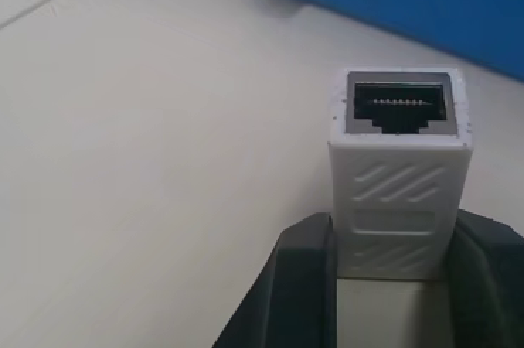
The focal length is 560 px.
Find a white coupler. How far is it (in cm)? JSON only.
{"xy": [397, 171], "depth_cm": 8.1}
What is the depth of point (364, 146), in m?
0.079
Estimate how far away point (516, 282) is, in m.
0.071
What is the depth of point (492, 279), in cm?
7.3
